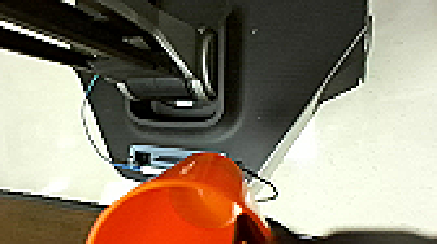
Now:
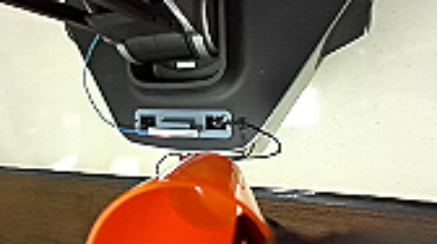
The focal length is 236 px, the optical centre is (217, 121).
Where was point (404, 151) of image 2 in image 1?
[403, 200]
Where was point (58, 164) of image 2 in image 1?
[47, 189]
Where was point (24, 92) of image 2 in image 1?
[23, 114]
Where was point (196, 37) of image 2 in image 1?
[195, 83]
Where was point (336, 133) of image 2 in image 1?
[334, 176]
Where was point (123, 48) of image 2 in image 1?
[123, 86]
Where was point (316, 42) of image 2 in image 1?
[313, 91]
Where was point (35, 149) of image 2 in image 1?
[26, 172]
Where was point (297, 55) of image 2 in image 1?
[294, 104]
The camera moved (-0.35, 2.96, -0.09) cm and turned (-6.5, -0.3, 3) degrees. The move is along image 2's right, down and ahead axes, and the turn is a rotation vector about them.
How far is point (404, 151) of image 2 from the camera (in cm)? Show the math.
In image 1: (403, 200)
Lens distortion: small
Corrected for the turn = (403, 200) rotated by (6.5, 0.3, -3) degrees = (403, 162)
Parallax in y = 162 - 151 = 11 px
Pixels from centre = 162 - 121 = 41 px
Depth = (focal length * move down - pixels from centre * move ahead) / parallax = (236 * 2.96 - 41 * (-0.09)) / 11 = (698.56 - (-3.69)) / 11 = 702.25 / 11 = 63.8 cm
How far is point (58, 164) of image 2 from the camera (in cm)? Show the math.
In image 1: (47, 189)
Lens distortion: small
Corrected for the turn = (47, 189) rotated by (6.5, 0.3, -3) degrees = (56, 169)
Parallax in y = 169 - 164 = 5 px, too small to triangulate
Depth ≈ 122.6 cm
